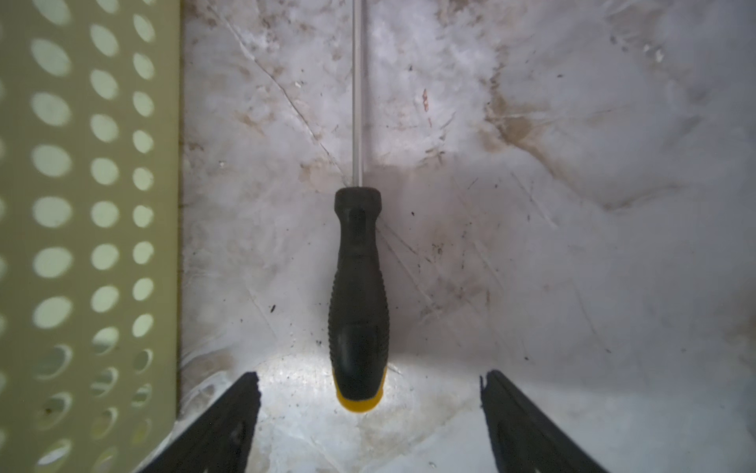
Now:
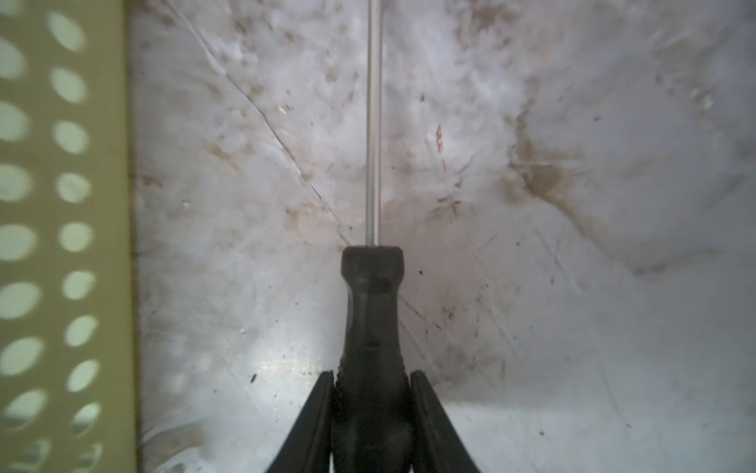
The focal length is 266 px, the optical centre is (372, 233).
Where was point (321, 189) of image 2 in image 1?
[328, 146]
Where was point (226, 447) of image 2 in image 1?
[250, 370]
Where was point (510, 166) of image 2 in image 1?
[487, 119]
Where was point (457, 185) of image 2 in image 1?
[442, 137]
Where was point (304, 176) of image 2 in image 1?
[315, 137]
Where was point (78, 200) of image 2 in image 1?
[145, 152]
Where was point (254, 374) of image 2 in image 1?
[274, 305]
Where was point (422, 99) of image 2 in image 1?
[410, 69]
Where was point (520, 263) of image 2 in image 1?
[499, 203]
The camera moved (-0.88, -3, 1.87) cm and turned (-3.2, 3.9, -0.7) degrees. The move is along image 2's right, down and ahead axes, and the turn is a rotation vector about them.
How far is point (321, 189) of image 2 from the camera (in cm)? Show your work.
Same point in image 1: (328, 146)
Lens distortion: small
With the camera's turn undone = (328, 146) rotated by (3.2, -3.9, 0.7) degrees = (309, 127)
Parallax in y = 127 - 189 = -62 px
Pixels from centre = 127 - 233 = -106 px
Depth = (focal length · move down - pixels from centre · move ahead) / parallax = (266 · (-3) - (-106) · 1.87) / (-62) = (-798 - (-198.22)) / (-62) = -599.78 / (-62) = 9.7 cm
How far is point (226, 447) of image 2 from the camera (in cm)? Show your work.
Same point in image 1: (250, 370)
Lens distortion: small, but non-square pixels can throw off triangulation
Depth ≈ 11.5 cm
